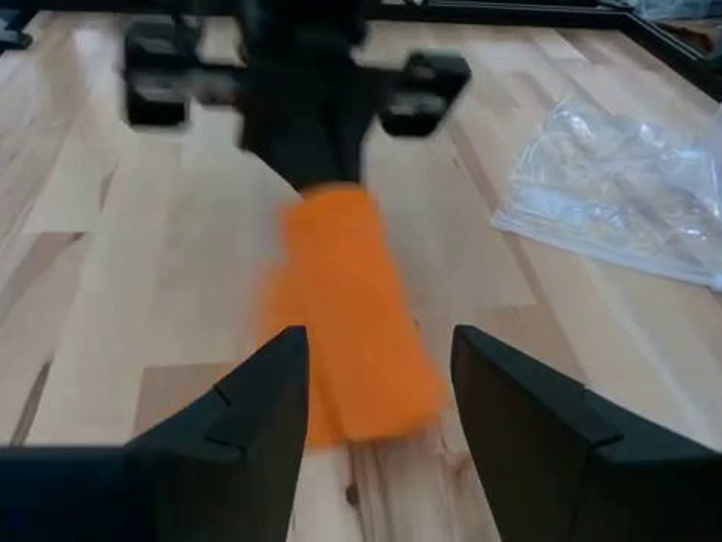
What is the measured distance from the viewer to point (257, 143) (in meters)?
0.250

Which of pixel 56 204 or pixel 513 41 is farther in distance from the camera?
pixel 513 41

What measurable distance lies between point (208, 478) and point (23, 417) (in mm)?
224

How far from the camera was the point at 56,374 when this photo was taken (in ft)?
0.754

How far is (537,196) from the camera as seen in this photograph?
1.230 ft

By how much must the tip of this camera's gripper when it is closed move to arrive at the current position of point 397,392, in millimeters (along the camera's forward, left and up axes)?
(79, -8, -28)

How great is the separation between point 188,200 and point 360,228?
176 millimetres

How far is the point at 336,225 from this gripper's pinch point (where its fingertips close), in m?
0.103

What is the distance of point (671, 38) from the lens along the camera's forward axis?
23.76 inches

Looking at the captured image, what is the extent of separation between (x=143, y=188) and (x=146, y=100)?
0.113m

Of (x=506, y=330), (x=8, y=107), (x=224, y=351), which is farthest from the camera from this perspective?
(x=8, y=107)

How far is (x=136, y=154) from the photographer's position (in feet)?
1.187

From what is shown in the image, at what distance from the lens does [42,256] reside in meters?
0.281

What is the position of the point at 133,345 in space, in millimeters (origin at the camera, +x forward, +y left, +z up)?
(245, 117, -38)

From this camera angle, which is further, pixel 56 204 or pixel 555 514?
pixel 56 204

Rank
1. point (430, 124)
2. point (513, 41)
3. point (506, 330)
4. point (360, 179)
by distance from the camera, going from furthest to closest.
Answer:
1. point (513, 41)
2. point (430, 124)
3. point (506, 330)
4. point (360, 179)

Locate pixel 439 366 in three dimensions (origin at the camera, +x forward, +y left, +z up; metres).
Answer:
(0.258, -0.041, -0.050)

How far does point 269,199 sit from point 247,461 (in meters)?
0.298

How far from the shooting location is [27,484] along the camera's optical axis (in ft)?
0.109

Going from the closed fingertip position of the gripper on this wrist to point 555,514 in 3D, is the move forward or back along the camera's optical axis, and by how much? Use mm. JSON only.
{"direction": "back", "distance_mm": 41}

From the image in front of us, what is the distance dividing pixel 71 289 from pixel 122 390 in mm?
77

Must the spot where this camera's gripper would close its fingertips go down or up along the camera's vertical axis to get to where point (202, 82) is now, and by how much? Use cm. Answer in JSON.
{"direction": "up", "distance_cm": 10.9}

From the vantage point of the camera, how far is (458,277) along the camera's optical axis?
0.305 metres

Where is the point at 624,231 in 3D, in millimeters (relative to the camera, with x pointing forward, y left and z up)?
(356, -188, 28)

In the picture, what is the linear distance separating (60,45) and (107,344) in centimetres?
39.8

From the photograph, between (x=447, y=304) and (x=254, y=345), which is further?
(x=447, y=304)

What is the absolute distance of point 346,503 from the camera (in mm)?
204
